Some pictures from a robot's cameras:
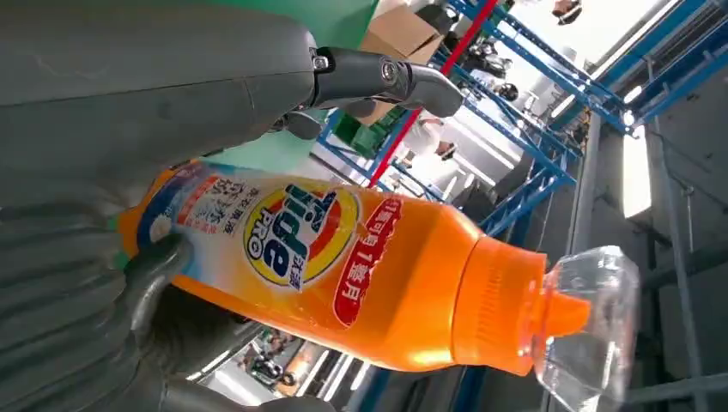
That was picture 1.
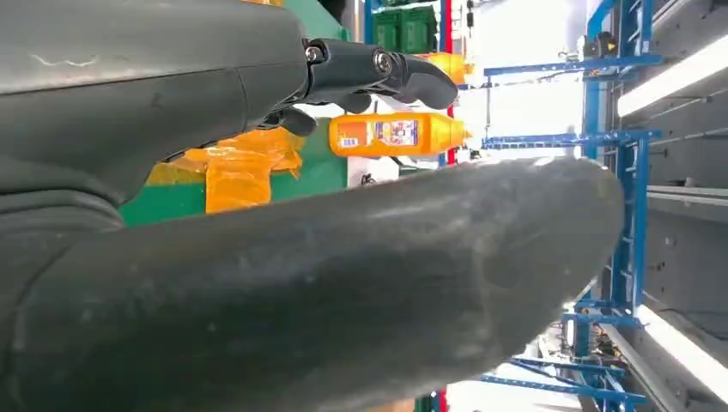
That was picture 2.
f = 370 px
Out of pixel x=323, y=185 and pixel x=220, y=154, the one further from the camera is pixel x=323, y=185.
